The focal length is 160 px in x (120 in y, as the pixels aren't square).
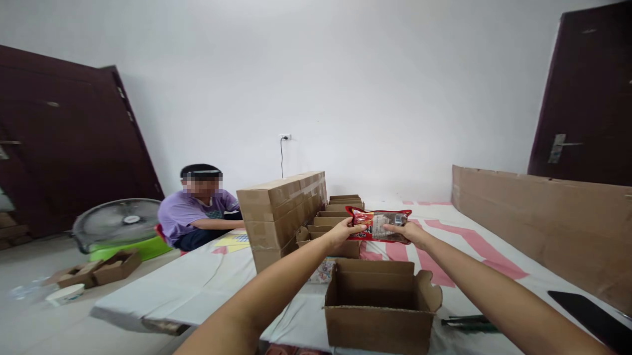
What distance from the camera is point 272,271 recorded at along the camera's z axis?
29.4cm

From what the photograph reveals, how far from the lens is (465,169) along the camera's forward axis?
2.721 feet

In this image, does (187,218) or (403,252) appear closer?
(403,252)

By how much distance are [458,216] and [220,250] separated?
1.44 m

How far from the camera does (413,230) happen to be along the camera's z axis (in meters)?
0.35

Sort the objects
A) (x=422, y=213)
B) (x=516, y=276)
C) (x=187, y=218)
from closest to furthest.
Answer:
(x=516, y=276), (x=422, y=213), (x=187, y=218)

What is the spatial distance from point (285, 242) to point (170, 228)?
1183mm

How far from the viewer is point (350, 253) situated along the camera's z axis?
519 mm

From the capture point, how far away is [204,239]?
3.442ft

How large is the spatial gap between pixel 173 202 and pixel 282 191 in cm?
98.3

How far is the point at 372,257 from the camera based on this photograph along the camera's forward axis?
0.61 meters

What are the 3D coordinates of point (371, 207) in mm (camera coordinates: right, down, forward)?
(464, 329, 1211)

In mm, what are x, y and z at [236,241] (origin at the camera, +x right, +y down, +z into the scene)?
(-430, 477, 977)

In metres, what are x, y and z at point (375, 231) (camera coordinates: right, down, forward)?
(0.165, 0.198, 0.399)

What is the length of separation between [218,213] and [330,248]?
1325 mm

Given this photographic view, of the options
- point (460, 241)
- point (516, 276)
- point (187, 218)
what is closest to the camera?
point (516, 276)

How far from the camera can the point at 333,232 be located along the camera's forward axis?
40.3 cm

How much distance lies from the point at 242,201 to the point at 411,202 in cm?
131.5

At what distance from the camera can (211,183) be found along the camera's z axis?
1348 mm

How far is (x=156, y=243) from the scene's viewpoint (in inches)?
77.17

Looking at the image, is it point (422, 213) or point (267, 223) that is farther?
point (422, 213)

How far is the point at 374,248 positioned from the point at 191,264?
80.0cm
